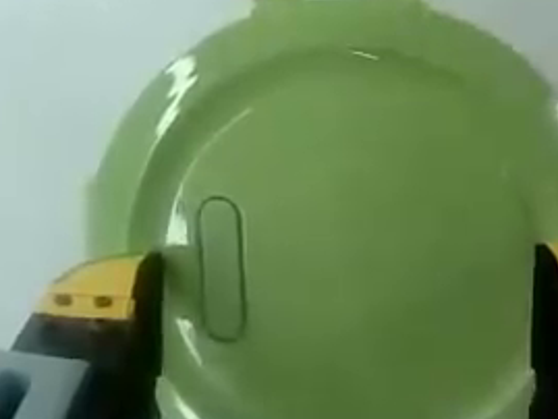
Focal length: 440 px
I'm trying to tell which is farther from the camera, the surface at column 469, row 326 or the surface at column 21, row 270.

The surface at column 21, row 270.

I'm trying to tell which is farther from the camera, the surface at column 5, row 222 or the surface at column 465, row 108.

The surface at column 5, row 222.

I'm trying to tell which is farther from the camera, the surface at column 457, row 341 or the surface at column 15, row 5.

The surface at column 15, row 5.

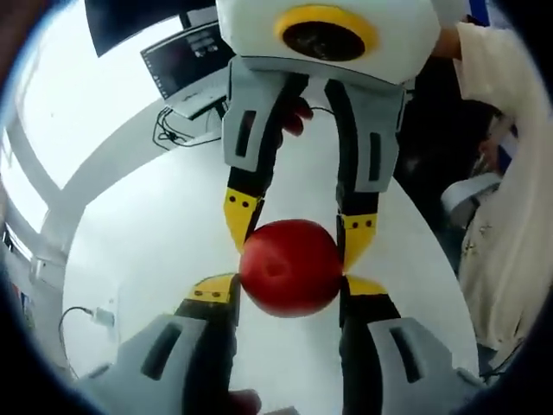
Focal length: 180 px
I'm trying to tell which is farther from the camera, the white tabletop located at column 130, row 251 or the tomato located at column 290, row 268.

The white tabletop.

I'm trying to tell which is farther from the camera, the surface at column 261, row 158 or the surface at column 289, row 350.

The surface at column 289, row 350.

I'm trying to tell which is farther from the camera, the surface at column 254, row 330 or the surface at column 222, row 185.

The surface at column 222, row 185.

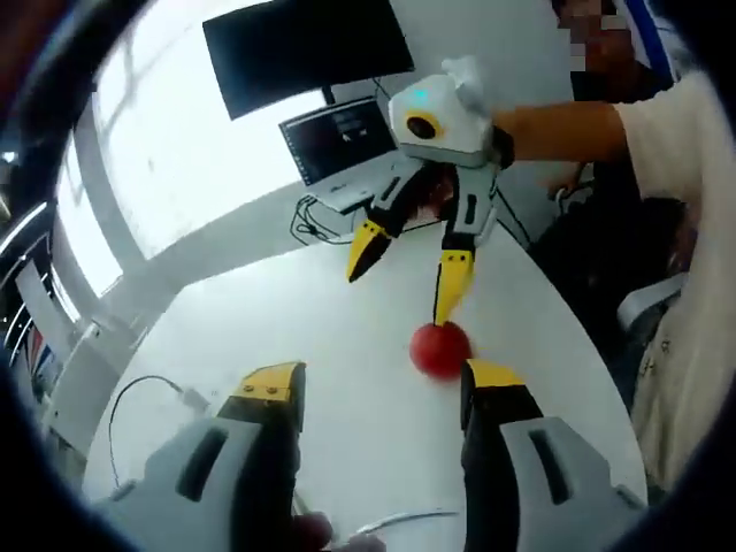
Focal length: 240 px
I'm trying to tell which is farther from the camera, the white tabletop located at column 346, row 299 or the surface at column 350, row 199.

The surface at column 350, row 199.

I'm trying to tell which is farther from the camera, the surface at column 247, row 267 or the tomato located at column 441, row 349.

The surface at column 247, row 267.

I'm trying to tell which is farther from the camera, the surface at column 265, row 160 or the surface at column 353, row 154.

The surface at column 265, row 160.

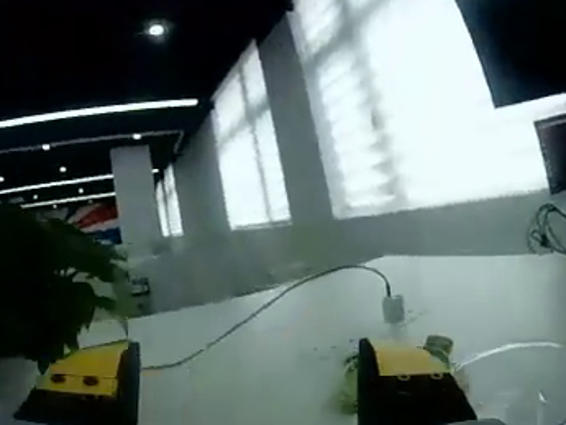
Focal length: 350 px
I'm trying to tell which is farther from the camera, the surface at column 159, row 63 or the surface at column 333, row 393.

The surface at column 159, row 63.

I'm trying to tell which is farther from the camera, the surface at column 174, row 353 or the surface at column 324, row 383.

The surface at column 174, row 353.

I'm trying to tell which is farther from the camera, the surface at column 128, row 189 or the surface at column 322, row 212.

The surface at column 128, row 189.

